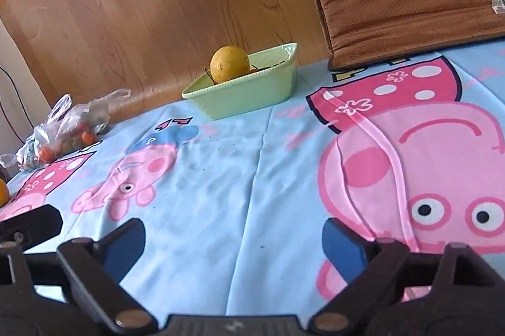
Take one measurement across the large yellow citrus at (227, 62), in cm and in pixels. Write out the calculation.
True span ≈ 6.1 cm
Edge pixels: (210, 69), (247, 56)
Span in pixels = √((247 - 210)² + (69 - 56)²) = 39 px
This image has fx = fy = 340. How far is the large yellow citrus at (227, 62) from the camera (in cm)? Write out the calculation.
Distance from the camera = focal length × true span / span in pixels = 340 × 6.1 / 39 = 53.2 cm
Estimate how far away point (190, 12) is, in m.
0.63
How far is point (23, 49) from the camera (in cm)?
76.5
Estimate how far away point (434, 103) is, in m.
0.30
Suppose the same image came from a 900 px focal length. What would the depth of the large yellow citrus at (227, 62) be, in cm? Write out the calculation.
Distance from the camera = focal length × true span / span in pixels = 900 × 6.1 / 39 = 140.8 cm
